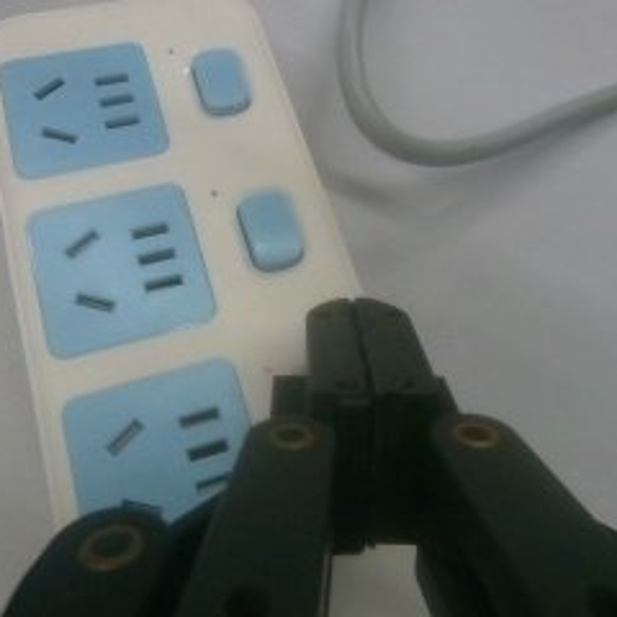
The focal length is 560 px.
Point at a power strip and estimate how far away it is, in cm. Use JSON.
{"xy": [173, 237], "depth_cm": 11.9}
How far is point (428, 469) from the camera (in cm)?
7.2
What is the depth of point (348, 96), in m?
0.14
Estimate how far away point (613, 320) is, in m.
0.16
